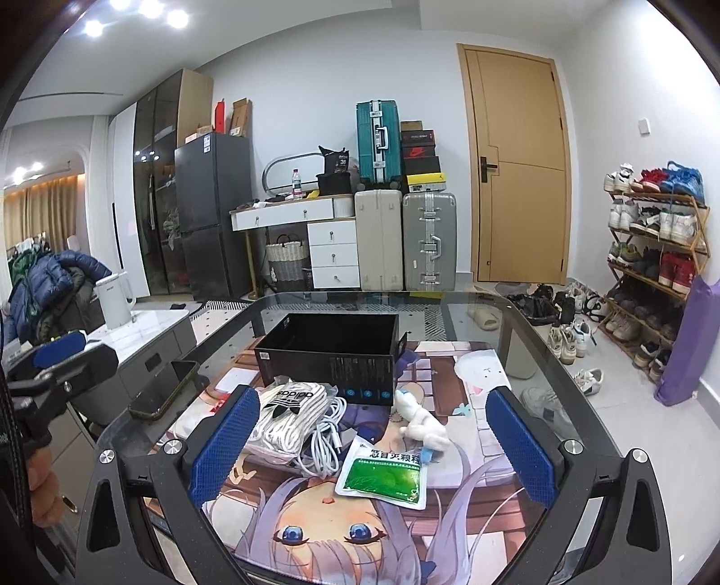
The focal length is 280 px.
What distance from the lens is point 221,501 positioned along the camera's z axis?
18.7cm

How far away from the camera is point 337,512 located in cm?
19.1

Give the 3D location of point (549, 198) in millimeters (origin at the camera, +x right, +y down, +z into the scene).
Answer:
(1478, -948, 1831)

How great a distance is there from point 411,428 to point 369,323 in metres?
0.20

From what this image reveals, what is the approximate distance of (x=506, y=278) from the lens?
7.118ft

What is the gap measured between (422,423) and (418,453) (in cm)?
3.1

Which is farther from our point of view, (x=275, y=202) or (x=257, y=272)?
(x=257, y=272)

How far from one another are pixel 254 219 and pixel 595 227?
2607 mm

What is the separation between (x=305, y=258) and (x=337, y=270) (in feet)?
0.94

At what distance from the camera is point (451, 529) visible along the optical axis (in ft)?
0.55

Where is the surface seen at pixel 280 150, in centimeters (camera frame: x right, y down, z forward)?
(-81.1, -140.8, 201.3)

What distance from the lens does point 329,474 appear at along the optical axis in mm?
217

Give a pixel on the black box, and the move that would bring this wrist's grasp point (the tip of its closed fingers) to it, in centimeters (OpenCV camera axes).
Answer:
[333, 360], offset (-4.7, 1.9, 18.2)

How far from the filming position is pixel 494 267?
7.068 feet

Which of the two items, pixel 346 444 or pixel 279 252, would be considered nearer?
pixel 346 444

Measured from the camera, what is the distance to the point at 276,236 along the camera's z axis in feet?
7.51

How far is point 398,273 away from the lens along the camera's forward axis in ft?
5.99

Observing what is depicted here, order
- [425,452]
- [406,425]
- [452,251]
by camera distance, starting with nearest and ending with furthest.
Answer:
[425,452] < [406,425] < [452,251]
